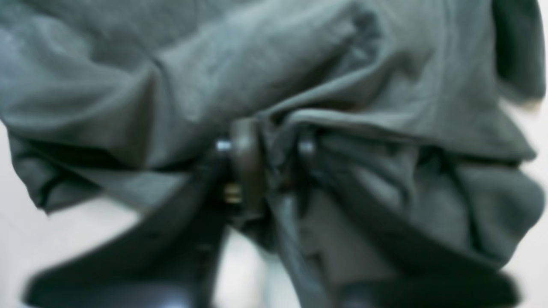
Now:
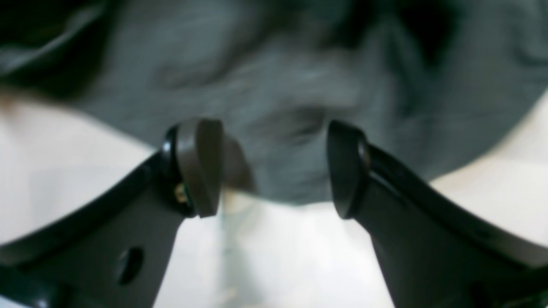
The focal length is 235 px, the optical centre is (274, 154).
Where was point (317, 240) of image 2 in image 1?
out of view
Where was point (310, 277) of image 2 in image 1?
out of view
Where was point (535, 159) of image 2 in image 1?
out of view
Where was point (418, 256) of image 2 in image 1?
on the gripper
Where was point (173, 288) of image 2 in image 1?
out of view
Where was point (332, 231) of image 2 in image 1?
out of view
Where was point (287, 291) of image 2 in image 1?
out of view
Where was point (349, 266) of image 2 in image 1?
out of view
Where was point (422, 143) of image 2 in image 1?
out of view
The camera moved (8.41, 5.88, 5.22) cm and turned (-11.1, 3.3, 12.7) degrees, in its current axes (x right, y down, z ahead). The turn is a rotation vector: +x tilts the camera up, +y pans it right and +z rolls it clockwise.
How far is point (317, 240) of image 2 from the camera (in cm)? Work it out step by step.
Match in image 1: out of view, so can't triangulate
Depth by eye ≈ 14.6 cm
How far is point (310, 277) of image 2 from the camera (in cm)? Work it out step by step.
Match in image 1: out of view, so can't triangulate
Depth by eye ≈ 14.9 cm
